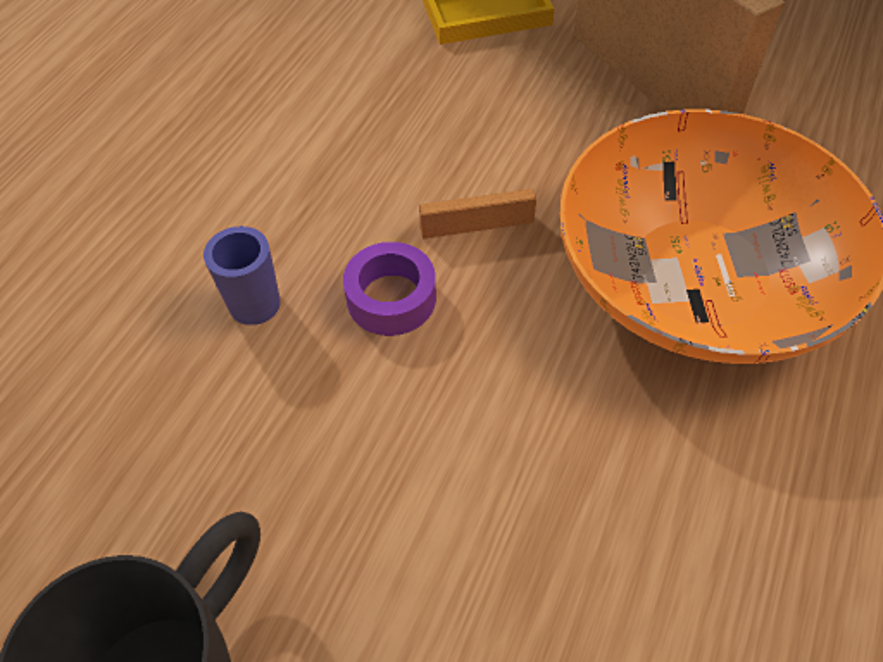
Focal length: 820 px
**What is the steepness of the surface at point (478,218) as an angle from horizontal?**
90 deg.

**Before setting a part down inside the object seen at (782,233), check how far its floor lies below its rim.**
0.043 m.

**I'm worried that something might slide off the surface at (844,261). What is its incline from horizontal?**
46 deg.

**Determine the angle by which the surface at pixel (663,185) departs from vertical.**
56 deg.

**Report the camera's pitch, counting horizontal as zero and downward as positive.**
56 deg.

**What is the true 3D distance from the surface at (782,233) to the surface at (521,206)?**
0.144 m.

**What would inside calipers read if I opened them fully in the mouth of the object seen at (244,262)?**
0.024 m.

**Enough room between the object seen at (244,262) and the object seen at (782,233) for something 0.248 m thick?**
No.

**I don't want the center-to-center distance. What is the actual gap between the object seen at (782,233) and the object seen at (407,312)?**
0.068 m.

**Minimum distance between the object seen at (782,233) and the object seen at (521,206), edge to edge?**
0.022 m.

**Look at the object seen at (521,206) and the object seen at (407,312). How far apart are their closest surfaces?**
0.020 m.

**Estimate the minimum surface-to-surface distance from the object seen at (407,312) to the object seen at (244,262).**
0.035 m.

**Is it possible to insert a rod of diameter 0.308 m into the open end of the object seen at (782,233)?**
No.

